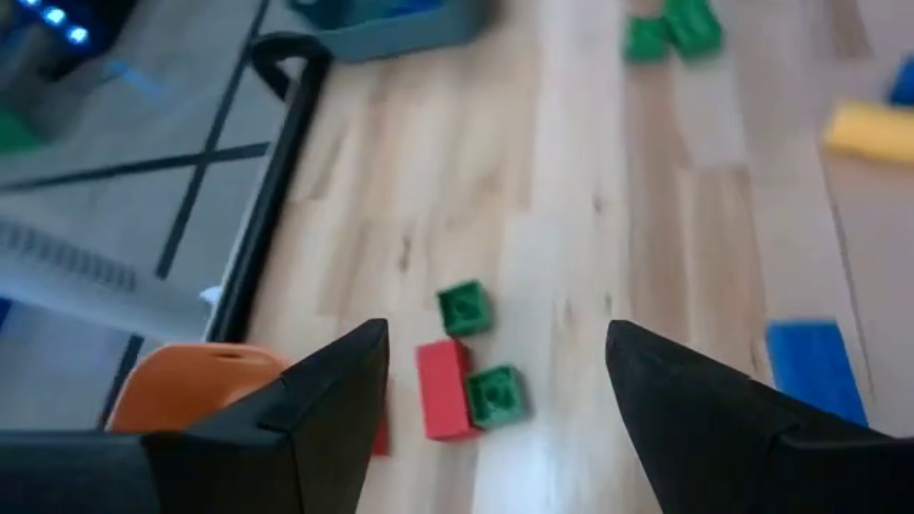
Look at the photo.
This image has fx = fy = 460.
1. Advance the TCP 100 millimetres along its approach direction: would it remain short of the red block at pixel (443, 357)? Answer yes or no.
Yes.
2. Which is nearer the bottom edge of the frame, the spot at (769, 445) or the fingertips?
The spot at (769, 445).
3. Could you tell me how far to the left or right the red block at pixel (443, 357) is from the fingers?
Left by 2.2 centimetres.
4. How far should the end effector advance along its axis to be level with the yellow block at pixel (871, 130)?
~19.7 centimetres.
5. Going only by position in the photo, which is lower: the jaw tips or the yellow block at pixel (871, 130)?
The jaw tips.
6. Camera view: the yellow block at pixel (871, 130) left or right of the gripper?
Right.
